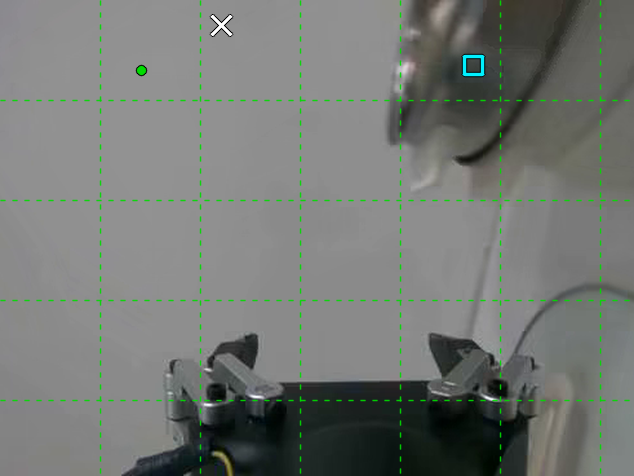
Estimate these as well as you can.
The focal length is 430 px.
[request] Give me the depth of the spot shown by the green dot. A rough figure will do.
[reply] 64 cm
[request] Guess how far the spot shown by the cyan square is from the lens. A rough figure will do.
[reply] 27 cm
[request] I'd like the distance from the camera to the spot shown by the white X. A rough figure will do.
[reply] 64 cm
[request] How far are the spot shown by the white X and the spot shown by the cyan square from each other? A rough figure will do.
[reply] 49 cm
